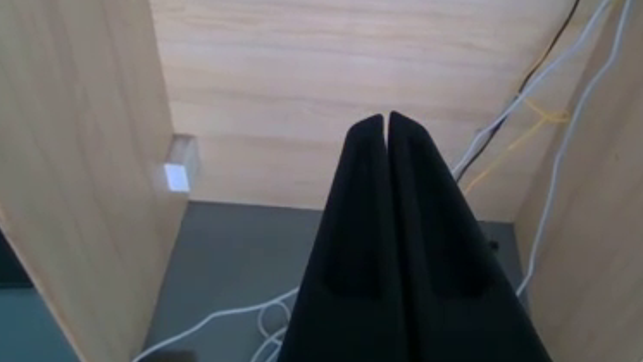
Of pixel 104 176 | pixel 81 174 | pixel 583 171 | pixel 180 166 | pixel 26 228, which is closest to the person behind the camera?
pixel 26 228

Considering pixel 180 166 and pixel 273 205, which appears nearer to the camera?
pixel 180 166

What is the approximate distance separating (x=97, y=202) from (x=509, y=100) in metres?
0.711

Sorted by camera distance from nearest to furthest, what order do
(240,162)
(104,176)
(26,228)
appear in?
(26,228) → (104,176) → (240,162)

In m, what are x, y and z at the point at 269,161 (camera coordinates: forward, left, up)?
(1.192, 0.105, 0.040)

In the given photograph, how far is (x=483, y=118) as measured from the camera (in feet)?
3.508

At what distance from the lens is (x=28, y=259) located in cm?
67.1

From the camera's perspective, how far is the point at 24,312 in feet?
3.626

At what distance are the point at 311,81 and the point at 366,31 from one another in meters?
0.145

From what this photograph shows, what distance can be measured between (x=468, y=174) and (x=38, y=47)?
0.838m

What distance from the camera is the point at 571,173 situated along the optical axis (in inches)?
38.46

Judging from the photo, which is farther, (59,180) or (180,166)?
(180,166)

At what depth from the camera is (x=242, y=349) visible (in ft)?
3.583

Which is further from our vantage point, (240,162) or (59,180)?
(240,162)

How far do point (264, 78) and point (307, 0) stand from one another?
0.179m

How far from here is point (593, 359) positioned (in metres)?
0.888

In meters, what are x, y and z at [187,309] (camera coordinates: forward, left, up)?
(1.135, 0.257, -0.248)

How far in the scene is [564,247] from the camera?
0.997m

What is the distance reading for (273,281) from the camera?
117.2 cm

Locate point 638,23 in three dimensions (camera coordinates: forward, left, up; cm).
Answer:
(79.3, -45.3, 22.4)

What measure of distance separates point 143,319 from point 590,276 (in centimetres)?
77.7

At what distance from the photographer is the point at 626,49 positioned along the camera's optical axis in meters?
0.821

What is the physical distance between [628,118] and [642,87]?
0.162 feet
